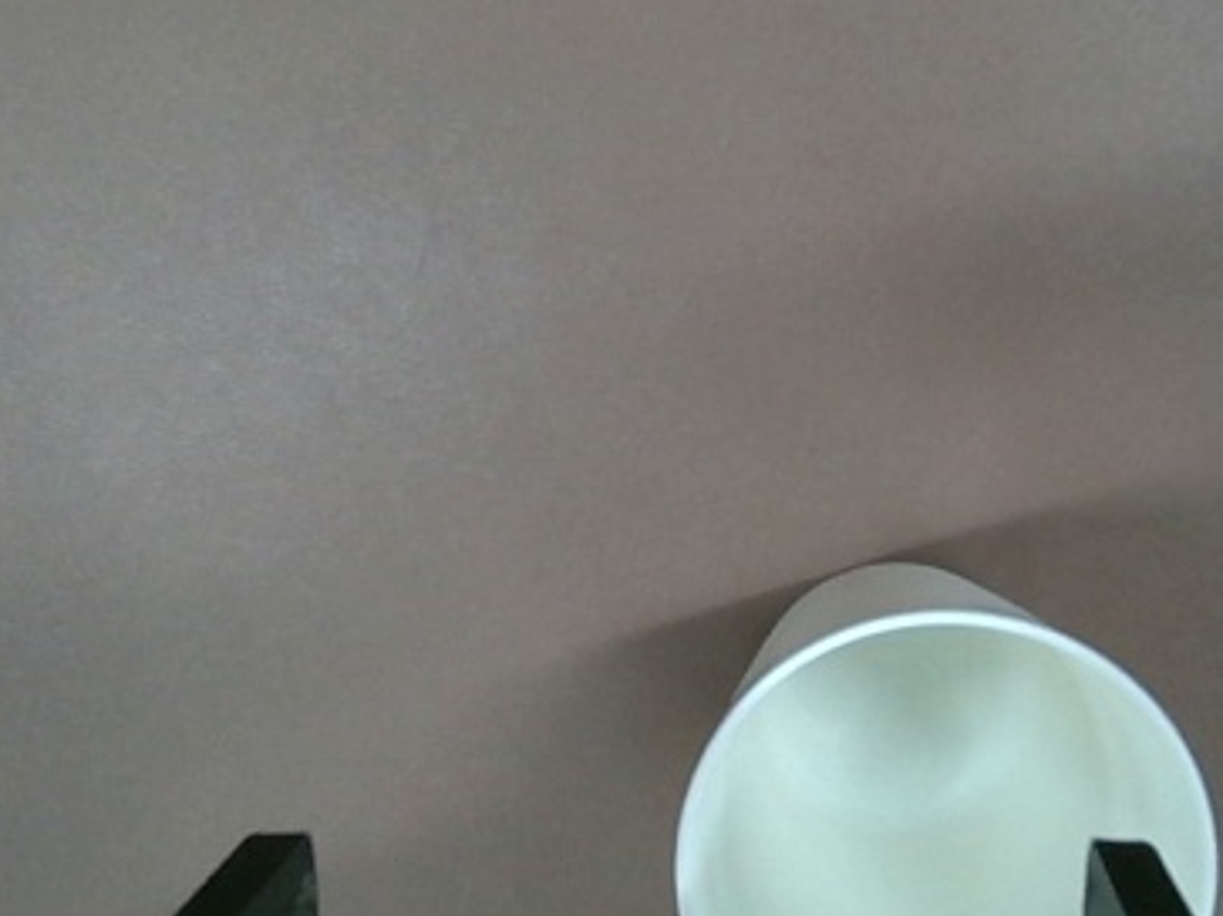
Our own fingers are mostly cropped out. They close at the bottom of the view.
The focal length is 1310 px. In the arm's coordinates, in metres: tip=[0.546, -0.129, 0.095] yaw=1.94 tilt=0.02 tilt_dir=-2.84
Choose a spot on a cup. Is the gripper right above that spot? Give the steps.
Cup: at (918, 759)
Going straight down, the gripper lands at: (714, 813)
Gap right in the image ≈ 0.037 m
Gap up in the image ≈ -0.014 m, after correcting for the viewing angle (in raw pixels, the point is above the landing spot)
Image right, in the arm's axes = (cos(yaw), sin(yaw)) = (cos(1.94), sin(1.94)) = (-0.361, 0.933)
Image up, in the arm's axes = (-sin(yaw), cos(yaw)) = (-0.933, -0.361)
Move = gap right × image right + gap up × image up = 0.037 × (-0.361, 0.933) + (-0.014) × (-0.933, -0.361) = (0.000, 0.040) m
New position = tip + move = (0.546, -0.129) + (0.000, 0.040) = (0.546, -0.089) m
Distance to move = √(0.000² + 0.040²) = 0.040 m
Lined up (within 0.02 m)? 0.040 ≥ 0.02, so no
